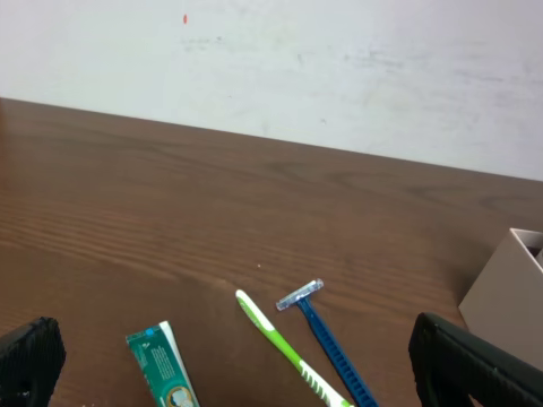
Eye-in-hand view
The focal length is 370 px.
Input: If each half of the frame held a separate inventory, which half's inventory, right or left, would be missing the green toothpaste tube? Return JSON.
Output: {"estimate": "right"}
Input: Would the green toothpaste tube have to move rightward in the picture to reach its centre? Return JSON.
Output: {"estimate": "yes"}
